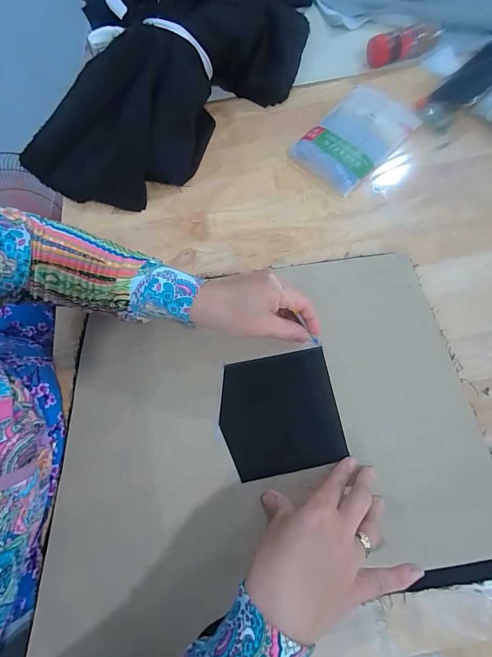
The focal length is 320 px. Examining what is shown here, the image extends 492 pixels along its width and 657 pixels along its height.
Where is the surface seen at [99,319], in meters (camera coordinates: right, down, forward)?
(-0.165, -0.016, 0.383)

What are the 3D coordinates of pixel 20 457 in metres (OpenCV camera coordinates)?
(-0.160, 0.089, 0.255)

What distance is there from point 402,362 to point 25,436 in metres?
0.347

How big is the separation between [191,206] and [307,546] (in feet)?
1.311

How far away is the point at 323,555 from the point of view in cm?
24.7

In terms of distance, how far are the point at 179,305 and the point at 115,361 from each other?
0.126 metres

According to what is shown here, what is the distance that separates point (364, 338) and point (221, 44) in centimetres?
44.7

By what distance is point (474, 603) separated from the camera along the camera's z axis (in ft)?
0.969

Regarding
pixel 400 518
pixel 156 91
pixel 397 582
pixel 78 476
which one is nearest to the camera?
pixel 397 582

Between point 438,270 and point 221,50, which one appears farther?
point 221,50

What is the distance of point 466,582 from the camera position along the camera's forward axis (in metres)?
0.299

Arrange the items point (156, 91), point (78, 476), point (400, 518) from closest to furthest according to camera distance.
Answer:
point (400, 518) → point (78, 476) → point (156, 91)

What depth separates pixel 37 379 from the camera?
37.3 cm

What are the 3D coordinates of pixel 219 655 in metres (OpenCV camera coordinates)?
(-0.014, 0.194, 0.220)

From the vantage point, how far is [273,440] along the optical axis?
1.121 ft

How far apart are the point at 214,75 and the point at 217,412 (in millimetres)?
486

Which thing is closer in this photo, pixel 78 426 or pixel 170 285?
pixel 170 285

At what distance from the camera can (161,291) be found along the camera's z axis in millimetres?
304

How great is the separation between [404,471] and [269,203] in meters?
0.350

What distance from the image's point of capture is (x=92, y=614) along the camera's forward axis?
323 millimetres

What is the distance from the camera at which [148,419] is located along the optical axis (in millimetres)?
362

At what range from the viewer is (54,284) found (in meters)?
0.317
